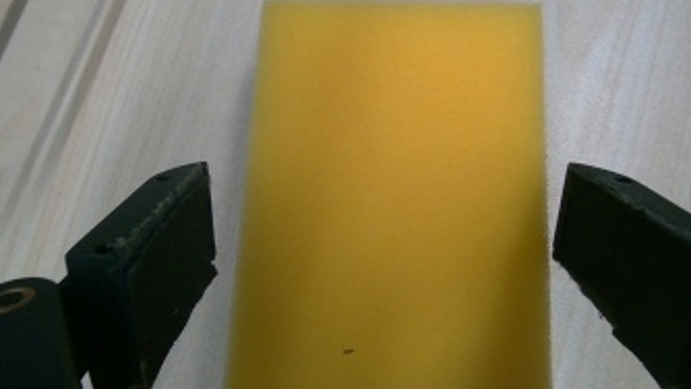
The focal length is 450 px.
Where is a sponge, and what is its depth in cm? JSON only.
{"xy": [394, 199], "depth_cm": 10.1}
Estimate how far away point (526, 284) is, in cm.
9.7
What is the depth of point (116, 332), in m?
0.07
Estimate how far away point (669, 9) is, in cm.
14.3
